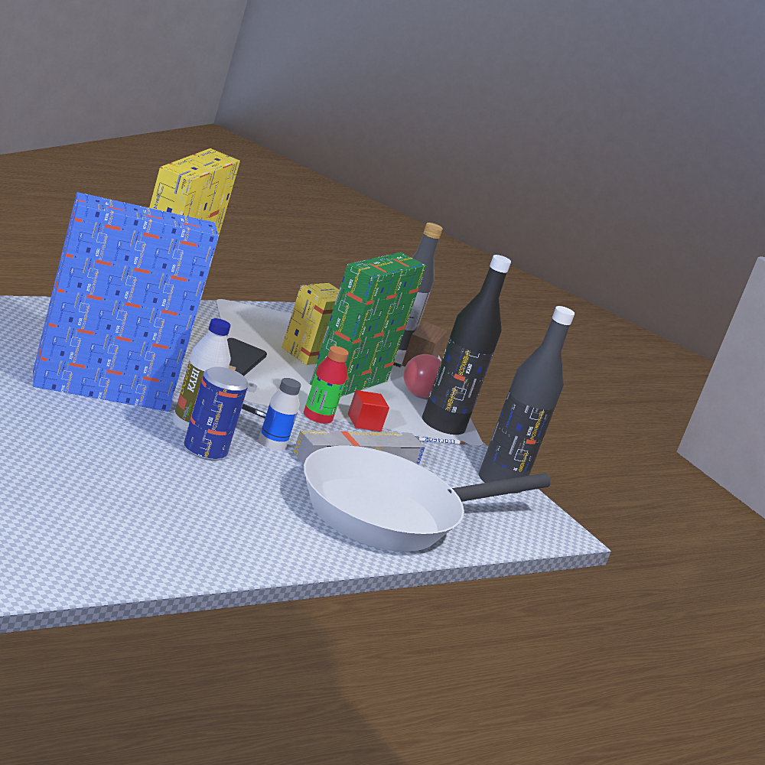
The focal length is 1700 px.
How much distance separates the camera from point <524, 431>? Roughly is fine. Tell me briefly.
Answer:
About 2.6 m.
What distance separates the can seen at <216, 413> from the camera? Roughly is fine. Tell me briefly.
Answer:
Estimated at 2.4 m.
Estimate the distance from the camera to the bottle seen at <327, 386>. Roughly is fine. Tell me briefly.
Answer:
2.6 m.
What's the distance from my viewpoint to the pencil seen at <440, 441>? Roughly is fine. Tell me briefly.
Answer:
Depth: 2.7 m.
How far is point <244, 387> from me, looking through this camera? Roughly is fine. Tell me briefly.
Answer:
Close to 2.4 m.
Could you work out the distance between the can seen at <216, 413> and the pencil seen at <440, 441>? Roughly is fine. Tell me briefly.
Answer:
It's about 0.5 m.
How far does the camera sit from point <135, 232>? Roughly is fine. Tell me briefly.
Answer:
It's 2.4 m away.
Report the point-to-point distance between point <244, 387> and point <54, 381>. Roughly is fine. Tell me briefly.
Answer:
~0.3 m
